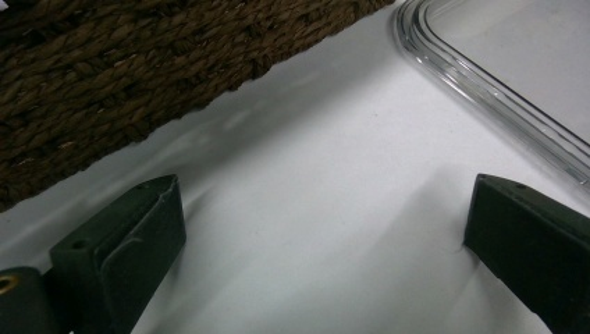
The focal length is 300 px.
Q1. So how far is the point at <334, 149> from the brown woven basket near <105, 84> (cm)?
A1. 7.6 cm

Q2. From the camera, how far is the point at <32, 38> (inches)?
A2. 2.9 in

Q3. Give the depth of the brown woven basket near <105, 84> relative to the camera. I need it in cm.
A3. 8.8 cm

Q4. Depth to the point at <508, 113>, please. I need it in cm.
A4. 11.6 cm

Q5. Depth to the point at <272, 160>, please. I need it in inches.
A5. 4.3 in

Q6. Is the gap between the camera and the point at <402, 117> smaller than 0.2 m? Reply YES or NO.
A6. YES

